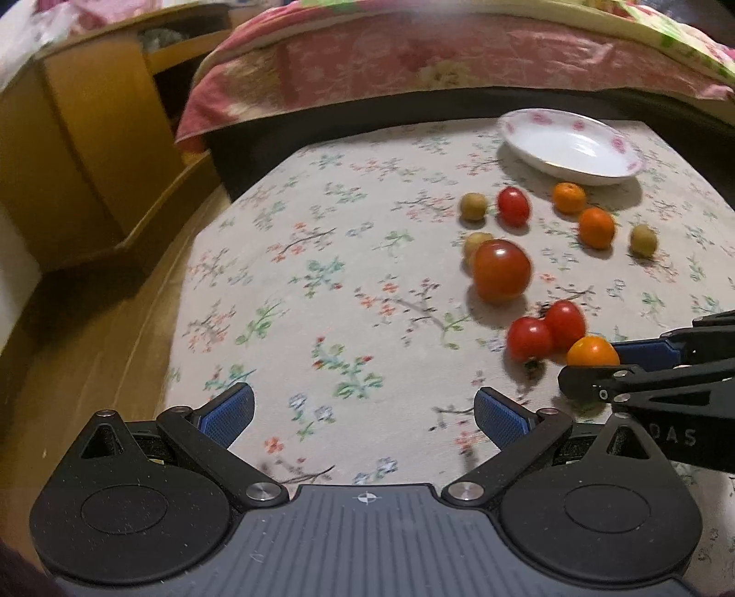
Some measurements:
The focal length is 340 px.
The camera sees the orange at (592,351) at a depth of 6.1 in.
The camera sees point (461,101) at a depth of 15.8 in.
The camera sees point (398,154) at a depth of 15.1 in.
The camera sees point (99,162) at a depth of 20.9 in.
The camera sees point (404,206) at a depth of 12.2 in.
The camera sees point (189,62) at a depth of 31.0 in.
